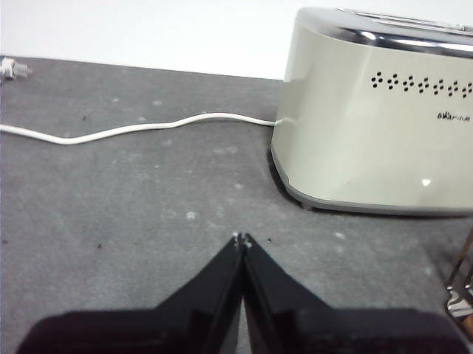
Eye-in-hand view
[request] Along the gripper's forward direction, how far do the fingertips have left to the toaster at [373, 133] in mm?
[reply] 172
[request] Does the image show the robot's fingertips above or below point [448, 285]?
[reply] above
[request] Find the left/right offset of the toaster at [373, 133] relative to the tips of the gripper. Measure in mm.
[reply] right: 114
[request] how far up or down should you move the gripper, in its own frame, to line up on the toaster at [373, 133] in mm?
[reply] up: 6
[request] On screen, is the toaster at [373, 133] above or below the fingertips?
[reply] above
